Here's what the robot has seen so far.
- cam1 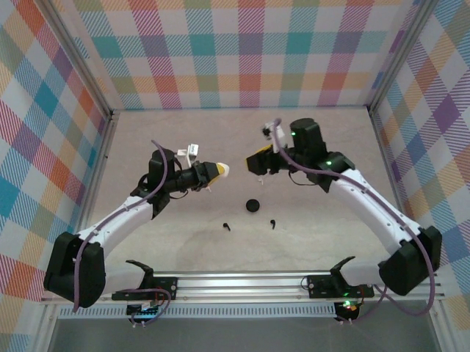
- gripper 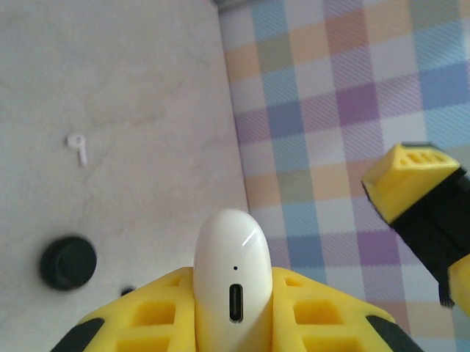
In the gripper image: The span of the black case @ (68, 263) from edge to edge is 5 cm.
